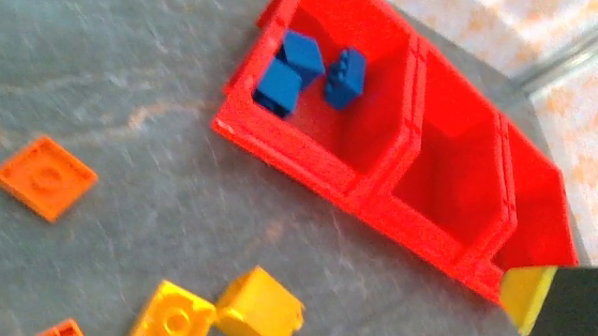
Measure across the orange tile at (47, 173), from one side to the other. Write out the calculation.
Real size ≈ 3.4 cm
Edges: (24, 203), (65, 150)
Apparent size = √((65 − 24)² + (203 − 150)²) = 67 px
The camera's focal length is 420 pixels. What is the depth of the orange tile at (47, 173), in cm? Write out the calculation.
Depth = focal length × real size ÷ apparent size = 420 × 3.4 ÷ 67 = 21.3 cm
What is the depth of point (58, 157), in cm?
21.6
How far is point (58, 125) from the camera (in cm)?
23.2
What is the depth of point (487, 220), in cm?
36.0
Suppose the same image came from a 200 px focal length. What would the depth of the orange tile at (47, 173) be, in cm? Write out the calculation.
Depth = focal length × real size ÷ apparent size = 200 × 3.4 ÷ 67 = 10.1 cm
